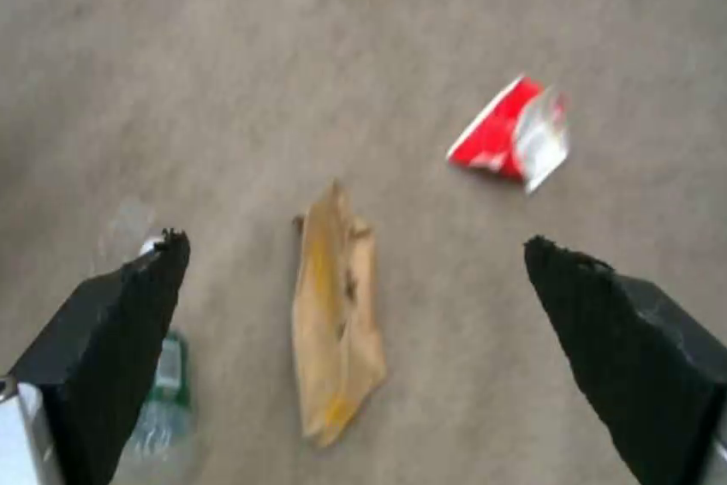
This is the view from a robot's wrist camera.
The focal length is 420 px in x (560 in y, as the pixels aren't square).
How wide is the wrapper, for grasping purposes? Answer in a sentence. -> A gripper closing on the wrapper needs an opening of about 82 millimeters.
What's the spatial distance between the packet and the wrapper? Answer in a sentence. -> The distance of the packet from the wrapper is about 296 millimeters.
